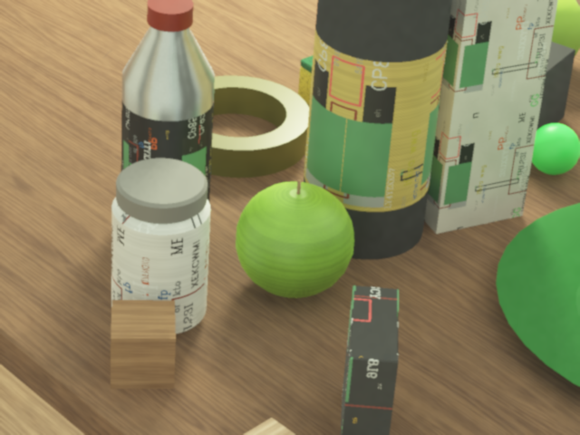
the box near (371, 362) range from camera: 96.2 cm
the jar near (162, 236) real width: 6.1 cm
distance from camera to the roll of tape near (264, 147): 125.5 cm
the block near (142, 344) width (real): 3.9 cm
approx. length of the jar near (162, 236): 8.9 cm
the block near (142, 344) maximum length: 5.4 cm
